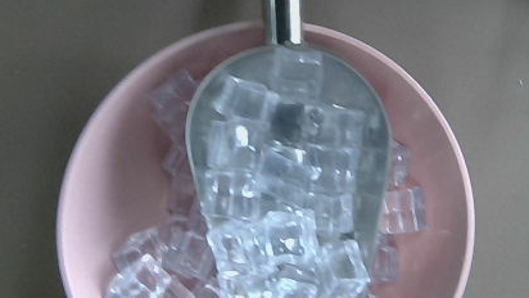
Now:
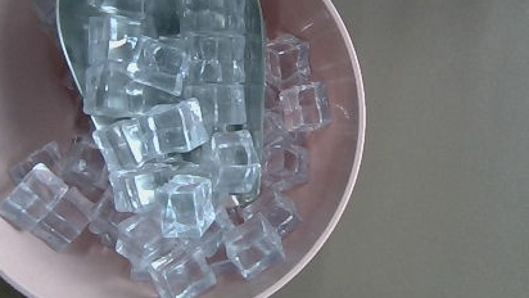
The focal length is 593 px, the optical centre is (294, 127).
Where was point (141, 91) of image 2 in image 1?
[256, 194]
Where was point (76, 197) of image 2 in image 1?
[177, 287]
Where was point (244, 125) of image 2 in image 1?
[351, 234]
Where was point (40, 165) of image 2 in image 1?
[147, 255]
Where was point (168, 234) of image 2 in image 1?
out of view
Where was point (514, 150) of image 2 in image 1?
out of view
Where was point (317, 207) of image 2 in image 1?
out of view
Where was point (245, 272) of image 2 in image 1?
out of view
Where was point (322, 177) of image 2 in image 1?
[415, 283]
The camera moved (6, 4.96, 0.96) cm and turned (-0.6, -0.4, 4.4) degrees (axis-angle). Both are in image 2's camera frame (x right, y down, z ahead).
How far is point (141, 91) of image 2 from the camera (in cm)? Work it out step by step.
In image 1: (256, 194)
Lens distortion: small
Corrected for the turn = (256, 194) rotated by (0.6, 0.4, -4.4) degrees = (265, 190)
Shift in x = 265 - 141 = 124 px
Pixels from centre = 265 - 294 = -29 px
Depth = (focal length * move right - pixels from centre * move ahead) / shift = (593 * 6 - (-29) * 0.96) / 124 = (3558 - (-27.84)) / 124 = 3585.84 / 124 = 28.9 cm
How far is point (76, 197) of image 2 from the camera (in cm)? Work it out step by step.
In image 1: (177, 287)
Lens distortion: small
Corrected for the turn = (177, 287) rotated by (0.6, 0.4, -4.4) degrees = (194, 288)
Shift in x = 194 - 76 = 118 px
Pixels from centre = 194 - 294 = -100 px
Depth = (focal length * move right - pixels from centre * move ahead) / shift = (593 * 6 - (-100) * 0.96) / 118 = (3558 - (-96)) / 118 = 3654 / 118 = 31.0 cm
